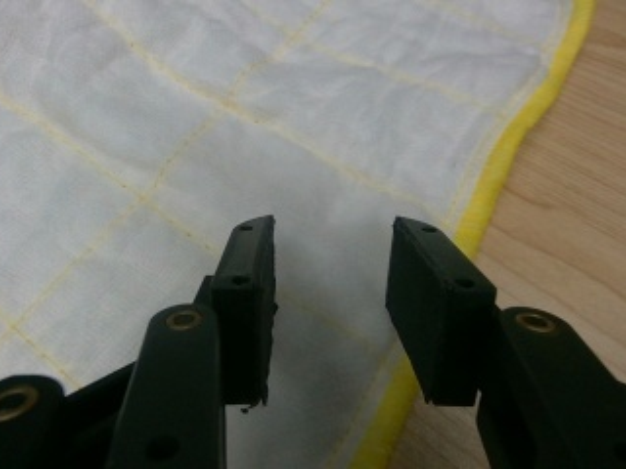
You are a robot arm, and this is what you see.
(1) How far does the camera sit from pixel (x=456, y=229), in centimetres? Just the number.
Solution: 12.8
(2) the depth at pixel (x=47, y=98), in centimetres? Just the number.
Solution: 13.8
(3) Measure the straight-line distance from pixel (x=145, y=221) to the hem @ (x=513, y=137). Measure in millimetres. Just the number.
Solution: 122
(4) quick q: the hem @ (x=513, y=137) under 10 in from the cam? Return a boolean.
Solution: True
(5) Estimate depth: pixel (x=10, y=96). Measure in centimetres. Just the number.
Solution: 13.7
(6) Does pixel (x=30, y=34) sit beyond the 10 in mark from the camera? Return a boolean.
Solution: False
